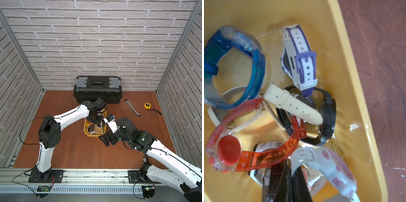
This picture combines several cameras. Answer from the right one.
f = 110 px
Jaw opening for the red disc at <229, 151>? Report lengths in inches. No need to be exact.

1in

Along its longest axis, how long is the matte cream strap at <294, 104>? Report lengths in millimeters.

62mm

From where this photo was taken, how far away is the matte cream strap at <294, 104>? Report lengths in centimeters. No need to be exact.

10cm

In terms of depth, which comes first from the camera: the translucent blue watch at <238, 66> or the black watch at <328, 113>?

the black watch

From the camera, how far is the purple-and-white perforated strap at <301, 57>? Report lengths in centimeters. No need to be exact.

10cm

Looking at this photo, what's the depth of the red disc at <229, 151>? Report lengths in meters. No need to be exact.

0.12m

